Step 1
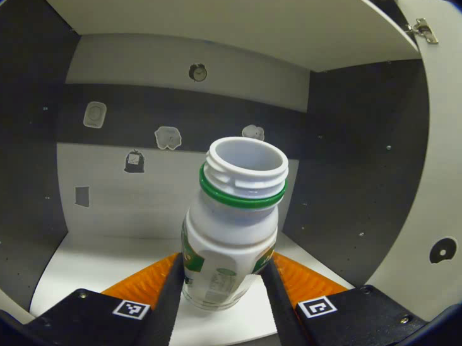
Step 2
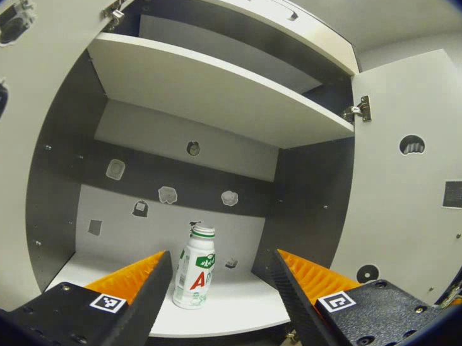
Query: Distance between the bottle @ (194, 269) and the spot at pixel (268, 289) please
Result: Straight-line distance, the bottle @ (194, 269) to the spot at pixel (268, 289): 28.2 centimetres.
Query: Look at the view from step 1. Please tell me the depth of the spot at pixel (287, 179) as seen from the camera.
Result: The spot at pixel (287, 179) appears at a camera distance of 45.9 centimetres.
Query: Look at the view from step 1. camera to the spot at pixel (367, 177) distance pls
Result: The camera is separated from the spot at pixel (367, 177) by 28.0 centimetres.
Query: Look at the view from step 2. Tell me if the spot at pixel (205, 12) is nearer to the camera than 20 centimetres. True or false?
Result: False
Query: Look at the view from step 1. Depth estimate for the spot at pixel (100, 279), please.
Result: Looking through the camera, the spot at pixel (100, 279) is about 22.7 centimetres away.
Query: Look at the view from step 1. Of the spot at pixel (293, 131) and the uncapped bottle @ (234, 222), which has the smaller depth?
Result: Looking at the spot at pixel (293, 131) and the uncapped bottle @ (234, 222), the camera sits closer to the uncapped bottle @ (234, 222).
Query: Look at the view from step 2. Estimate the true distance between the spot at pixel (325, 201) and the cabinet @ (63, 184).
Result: In the real scene, the spot at pixel (325, 201) and the cabinet @ (63, 184) are separated by 51.8 centimetres, point to point.
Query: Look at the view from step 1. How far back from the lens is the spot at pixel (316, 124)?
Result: Along the camera's viewing axis, the spot at pixel (316, 124) is 39.2 centimetres out.
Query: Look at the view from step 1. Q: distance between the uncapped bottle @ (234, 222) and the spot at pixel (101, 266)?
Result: A straight line from the uncapped bottle @ (234, 222) to the spot at pixel (101, 266) would be 32.9 centimetres long.
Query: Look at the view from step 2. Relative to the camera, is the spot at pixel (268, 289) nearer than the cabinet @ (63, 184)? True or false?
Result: False
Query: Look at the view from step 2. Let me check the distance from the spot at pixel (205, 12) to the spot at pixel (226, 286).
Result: A straight line from the spot at pixel (205, 12) to the spot at pixel (226, 286) would be 71.4 centimetres long.
